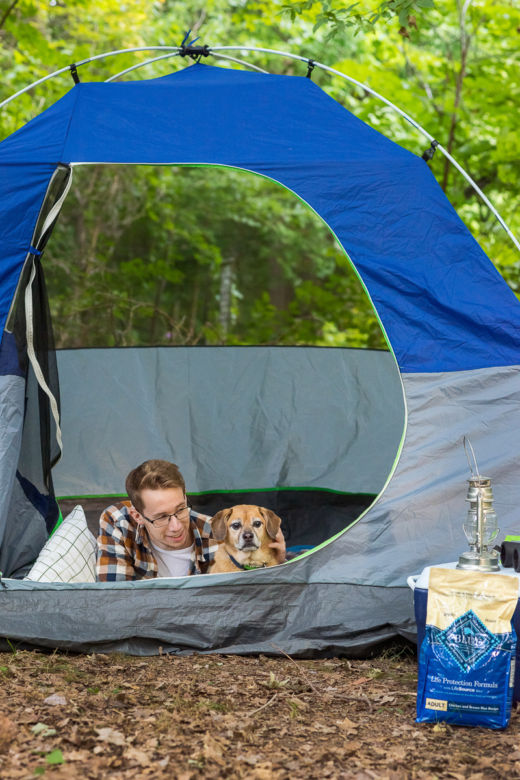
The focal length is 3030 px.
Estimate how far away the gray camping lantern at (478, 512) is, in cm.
807.1
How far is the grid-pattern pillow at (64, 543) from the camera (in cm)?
857.8
